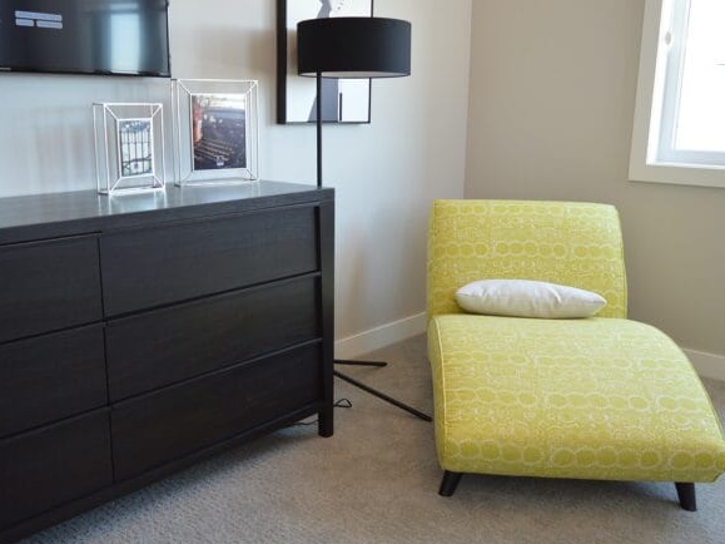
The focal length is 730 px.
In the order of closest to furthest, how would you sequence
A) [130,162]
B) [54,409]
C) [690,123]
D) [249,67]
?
[54,409] → [130,162] → [249,67] → [690,123]

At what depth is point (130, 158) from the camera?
2181mm

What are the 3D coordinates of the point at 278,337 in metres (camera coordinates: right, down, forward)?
(-0.27, 0.21, 2.31)

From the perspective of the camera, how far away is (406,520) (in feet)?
6.70

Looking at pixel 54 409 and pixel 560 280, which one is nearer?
pixel 54 409

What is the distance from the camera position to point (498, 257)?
2920mm

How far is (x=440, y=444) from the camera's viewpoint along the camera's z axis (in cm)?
209

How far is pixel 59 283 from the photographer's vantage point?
1.71 metres

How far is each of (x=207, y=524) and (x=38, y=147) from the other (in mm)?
1176

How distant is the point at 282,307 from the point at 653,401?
1.13 meters

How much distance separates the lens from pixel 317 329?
2450mm

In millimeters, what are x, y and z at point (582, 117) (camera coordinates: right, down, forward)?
(1017, -714, 3402)

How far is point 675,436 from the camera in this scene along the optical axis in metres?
2.02

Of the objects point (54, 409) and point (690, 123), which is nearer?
point (54, 409)

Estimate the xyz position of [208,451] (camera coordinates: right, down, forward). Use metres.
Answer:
(-0.46, 0.53, 2.16)

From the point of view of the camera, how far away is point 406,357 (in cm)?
332

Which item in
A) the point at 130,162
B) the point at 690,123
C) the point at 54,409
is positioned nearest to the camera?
the point at 54,409

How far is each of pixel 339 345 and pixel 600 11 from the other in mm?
1874

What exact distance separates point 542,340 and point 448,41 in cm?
177

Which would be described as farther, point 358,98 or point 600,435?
point 358,98

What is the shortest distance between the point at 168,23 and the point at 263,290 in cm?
90

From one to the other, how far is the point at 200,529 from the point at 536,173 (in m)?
2.37

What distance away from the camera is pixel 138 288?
6.19 feet
